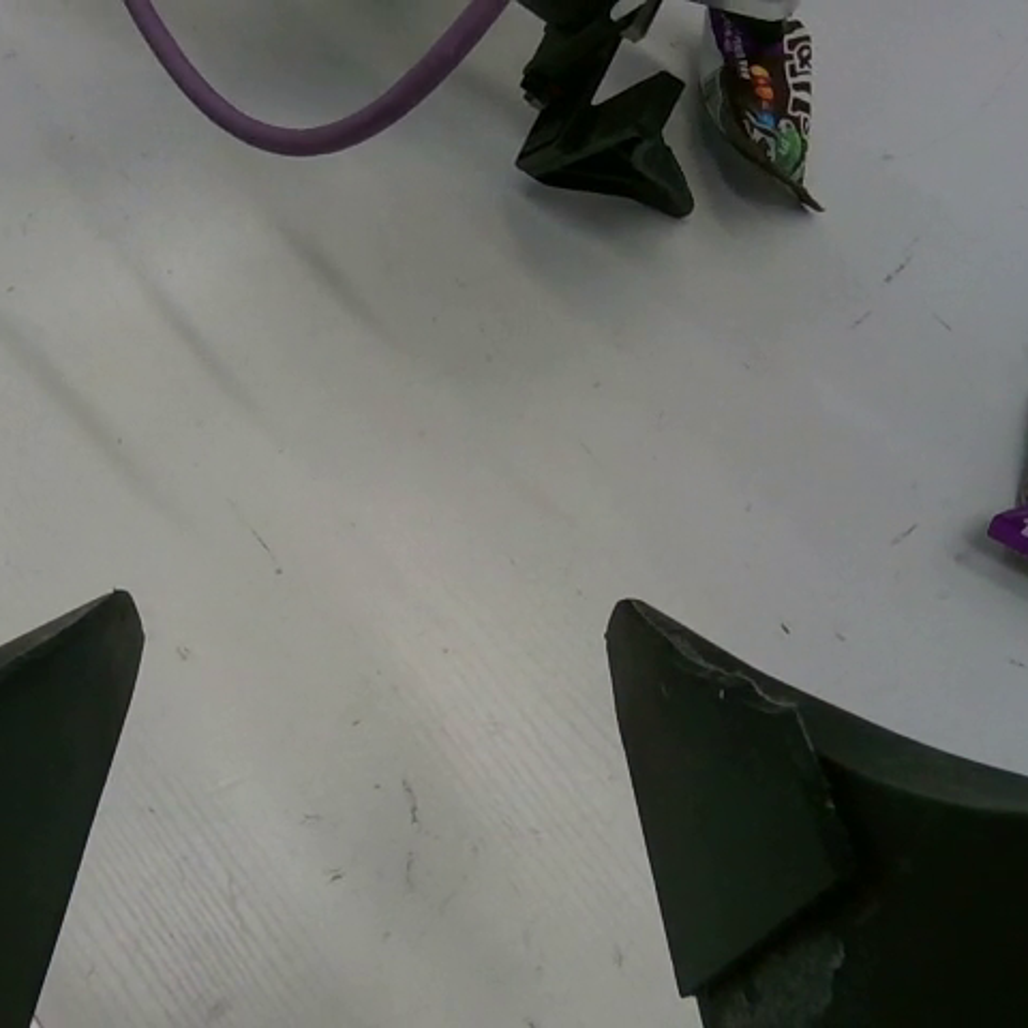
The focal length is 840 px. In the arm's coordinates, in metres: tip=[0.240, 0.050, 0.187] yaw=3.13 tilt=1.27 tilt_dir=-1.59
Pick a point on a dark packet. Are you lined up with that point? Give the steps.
Dark packet: at (757, 63)
Spot straight below the gripper: (369, 748)
Gap right in the picture ≈ 0.169 m
Gap up in the picture ≈ 0.300 m
Picture right, in the arm's axes = (cos(yaw), sin(yaw)) = (cos(3.13), sin(3.13)) = (-1.000, 0.012)
Picture up, in the arm's axes = (-sin(yaw), cos(yaw)) = (-0.012, -1.000)
Move = gap right × picture right + gap up × picture up = 0.169 × (-1.000, 0.012) + 0.300 × (-0.012, -1.000) = (-0.173, -0.298) m
Goal = tip + move = (0.240, 0.050) + (-0.173, -0.298) = (0.067, -0.248) m
Length of the move = √((-0.173)² + (-0.298)²) = 0.345 m
Lined up (within 0.02 m)? 0.345 ≥ 0.02, so no
